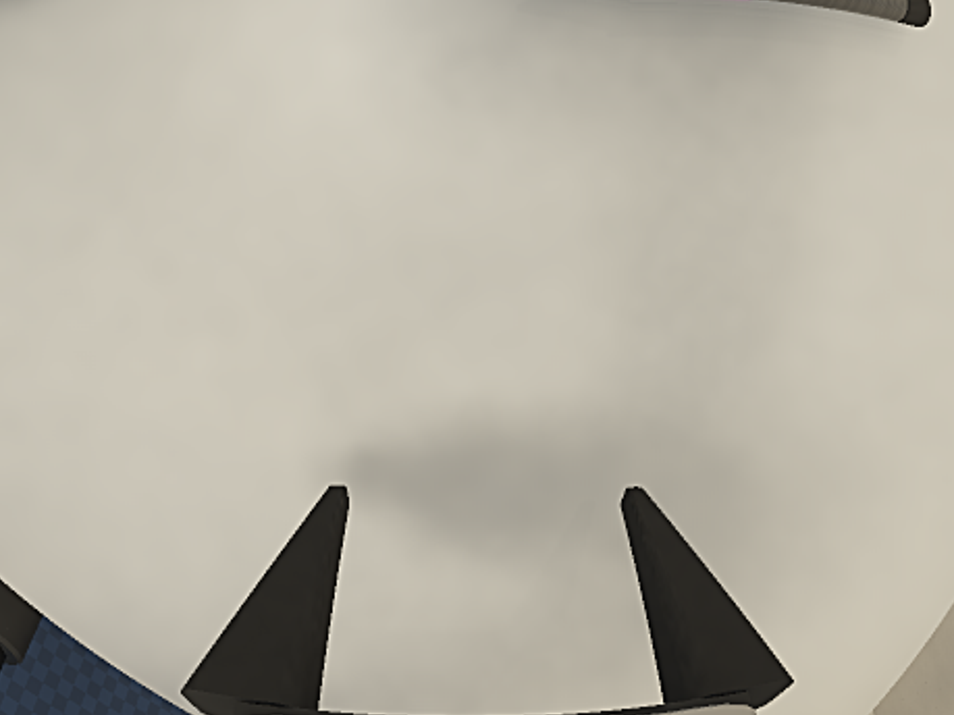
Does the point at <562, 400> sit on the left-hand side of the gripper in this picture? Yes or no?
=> No
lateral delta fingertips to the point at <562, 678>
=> Right 47 millimeters
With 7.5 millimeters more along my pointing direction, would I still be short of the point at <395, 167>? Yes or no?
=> Yes
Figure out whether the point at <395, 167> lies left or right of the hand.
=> Left
